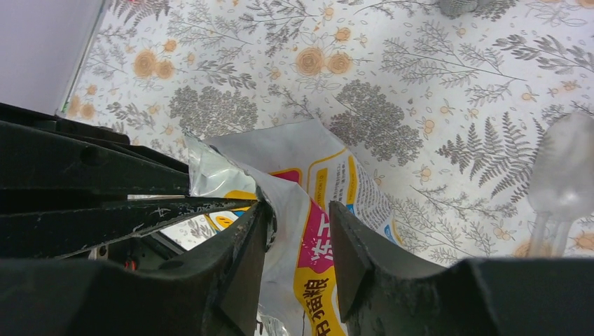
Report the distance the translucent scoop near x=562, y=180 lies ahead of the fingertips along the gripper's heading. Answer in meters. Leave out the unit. 0.119
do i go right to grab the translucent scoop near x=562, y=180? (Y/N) Y
